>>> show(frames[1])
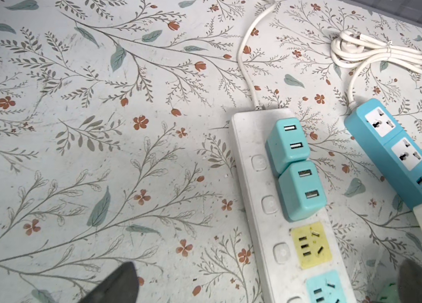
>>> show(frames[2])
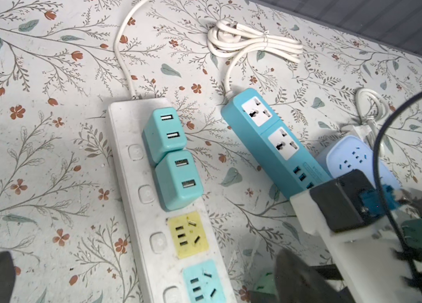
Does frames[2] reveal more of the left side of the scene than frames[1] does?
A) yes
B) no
B) no
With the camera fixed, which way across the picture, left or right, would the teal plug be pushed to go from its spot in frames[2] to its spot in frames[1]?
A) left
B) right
B) right
